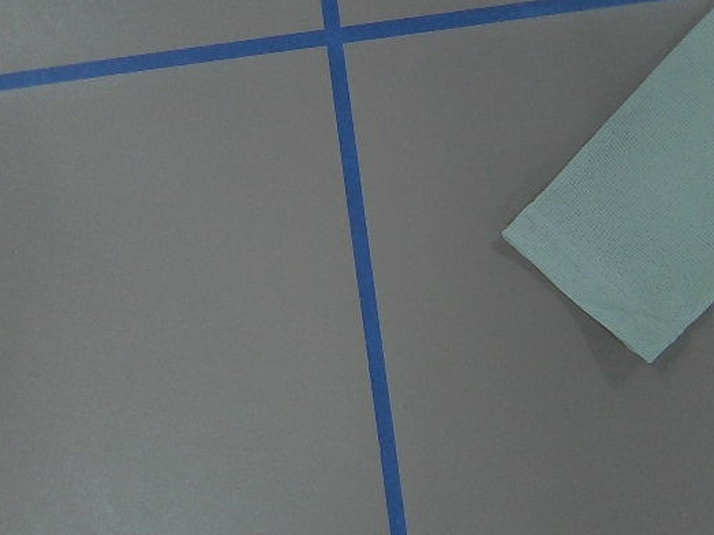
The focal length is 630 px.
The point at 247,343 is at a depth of 39.1 cm.
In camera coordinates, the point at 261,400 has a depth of 39.2 cm.
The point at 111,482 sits 39.9 cm from the camera.
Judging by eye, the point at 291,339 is 38.9 cm from the camera.
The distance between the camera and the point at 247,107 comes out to 38.6 cm.
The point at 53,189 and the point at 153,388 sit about 13.7 cm from each other.
